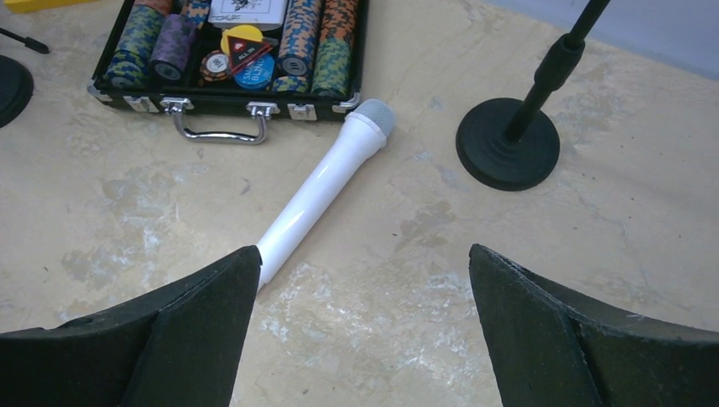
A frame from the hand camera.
(1) I'm aiming for the black stand at [508, 136]: left or right from here?
Solution: Right.
(2) How far in the gripper's pointing direction does the black stand at [508, 136] lie beyond the fingertips? [inches] Write numbers in words.
Solution: Nine inches.
(3) How far ahead, along the approach direction, is the white microphone from the gripper fingers? [inches] Write numbers in words.
Solution: Nine inches.
